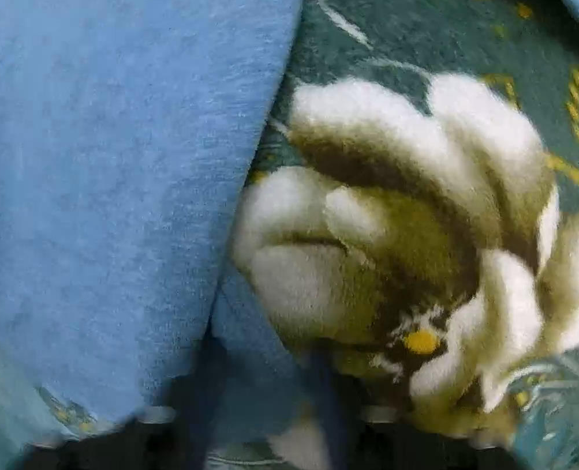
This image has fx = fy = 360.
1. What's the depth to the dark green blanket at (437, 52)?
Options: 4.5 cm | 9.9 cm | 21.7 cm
9.9 cm
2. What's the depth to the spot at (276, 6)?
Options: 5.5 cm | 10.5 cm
10.5 cm
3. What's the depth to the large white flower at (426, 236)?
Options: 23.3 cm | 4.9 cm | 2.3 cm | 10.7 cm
10.7 cm
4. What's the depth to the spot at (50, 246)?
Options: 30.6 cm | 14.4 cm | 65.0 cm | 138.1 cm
14.4 cm
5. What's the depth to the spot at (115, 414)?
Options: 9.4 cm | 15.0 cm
15.0 cm
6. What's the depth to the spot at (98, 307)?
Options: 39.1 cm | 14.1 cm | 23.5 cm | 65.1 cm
14.1 cm
